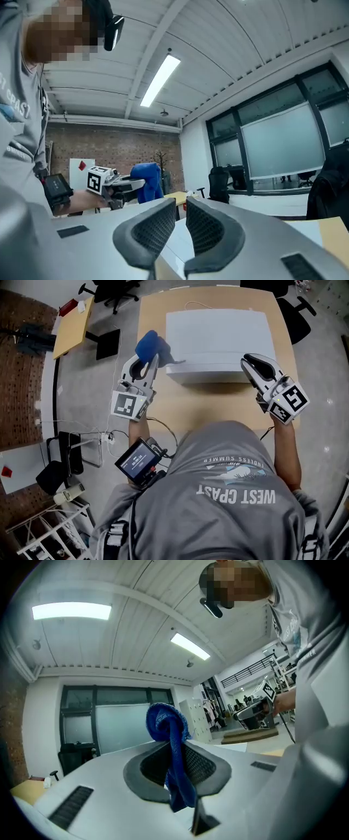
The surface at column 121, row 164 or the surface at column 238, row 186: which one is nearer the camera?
the surface at column 238, row 186
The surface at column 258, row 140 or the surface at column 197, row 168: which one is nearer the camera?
the surface at column 258, row 140
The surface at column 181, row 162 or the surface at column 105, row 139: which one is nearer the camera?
the surface at column 105, row 139
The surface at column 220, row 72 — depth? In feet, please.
6 ft
